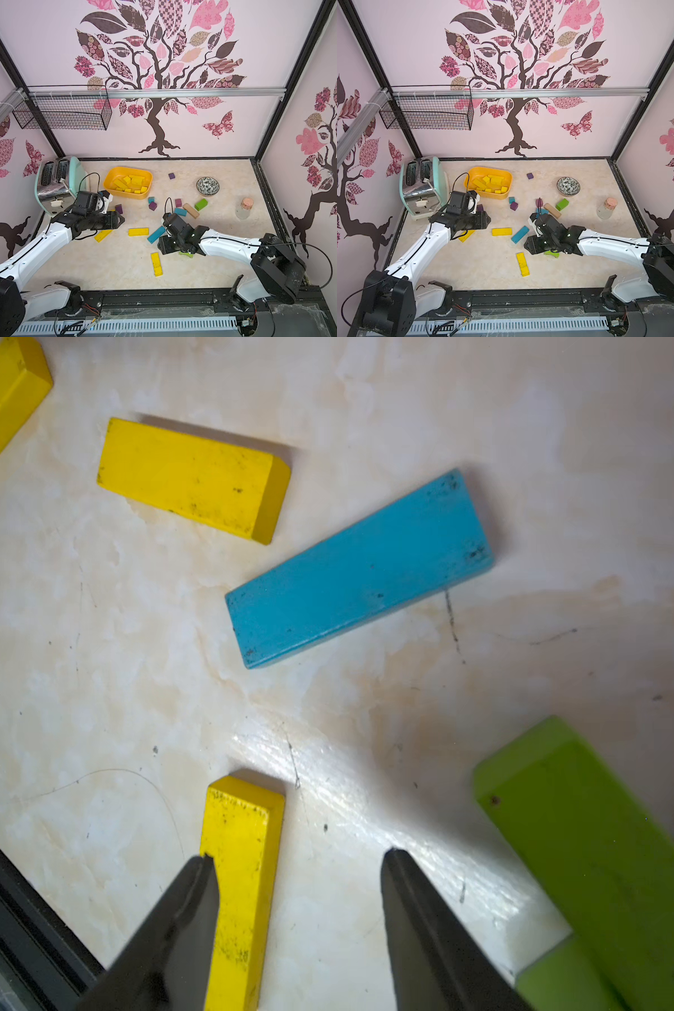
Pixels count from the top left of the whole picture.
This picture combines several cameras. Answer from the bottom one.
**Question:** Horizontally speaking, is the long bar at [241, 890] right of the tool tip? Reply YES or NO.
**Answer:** NO

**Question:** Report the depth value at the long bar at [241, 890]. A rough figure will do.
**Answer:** The range from the camera to the long bar at [241, 890] is 15 cm.

